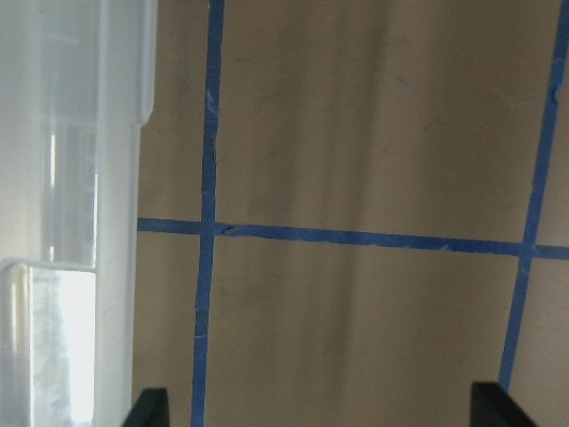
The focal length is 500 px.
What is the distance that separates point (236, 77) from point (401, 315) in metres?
0.237

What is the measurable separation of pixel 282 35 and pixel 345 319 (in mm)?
234

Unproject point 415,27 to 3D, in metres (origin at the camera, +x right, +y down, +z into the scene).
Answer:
(0.099, -0.140, 0.377)

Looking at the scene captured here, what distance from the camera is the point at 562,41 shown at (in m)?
0.381

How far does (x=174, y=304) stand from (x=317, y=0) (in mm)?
264

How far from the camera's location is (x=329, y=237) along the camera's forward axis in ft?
1.333

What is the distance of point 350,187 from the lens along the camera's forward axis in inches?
15.73

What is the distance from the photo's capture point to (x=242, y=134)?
388 millimetres

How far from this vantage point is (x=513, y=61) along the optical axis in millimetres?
384

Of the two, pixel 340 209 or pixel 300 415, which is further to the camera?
pixel 300 415

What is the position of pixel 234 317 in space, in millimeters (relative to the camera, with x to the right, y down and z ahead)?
(-42, 87, 417)

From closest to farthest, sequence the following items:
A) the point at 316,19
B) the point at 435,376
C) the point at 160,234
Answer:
the point at 316,19 → the point at 160,234 → the point at 435,376

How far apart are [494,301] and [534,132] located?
0.466ft

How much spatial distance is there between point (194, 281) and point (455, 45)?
27.6cm

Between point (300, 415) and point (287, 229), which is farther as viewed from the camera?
point (300, 415)

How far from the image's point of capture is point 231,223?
15.79 inches

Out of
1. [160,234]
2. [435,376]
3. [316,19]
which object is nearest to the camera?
[316,19]

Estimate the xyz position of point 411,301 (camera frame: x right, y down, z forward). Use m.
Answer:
(0.107, 0.074, 0.419)

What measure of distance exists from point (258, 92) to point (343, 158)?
0.084m

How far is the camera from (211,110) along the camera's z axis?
0.383m

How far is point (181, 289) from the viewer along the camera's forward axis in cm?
41.0

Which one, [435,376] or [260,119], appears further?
[435,376]

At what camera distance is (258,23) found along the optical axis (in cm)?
37.2
